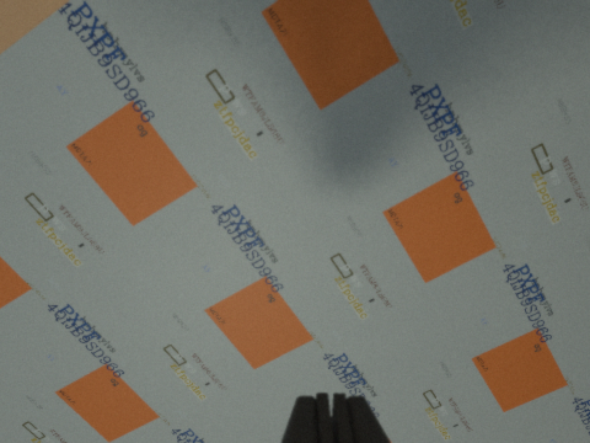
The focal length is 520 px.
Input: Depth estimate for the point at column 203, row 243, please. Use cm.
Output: Around 14 centimetres.
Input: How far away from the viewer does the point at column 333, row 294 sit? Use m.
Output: Around 0.15 metres.
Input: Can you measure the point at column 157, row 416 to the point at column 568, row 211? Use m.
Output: Around 0.14 metres.
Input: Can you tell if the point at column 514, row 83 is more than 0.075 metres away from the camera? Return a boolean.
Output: True
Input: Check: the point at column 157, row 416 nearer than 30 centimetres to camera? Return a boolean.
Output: True
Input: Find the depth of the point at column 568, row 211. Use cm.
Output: Around 14 centimetres.
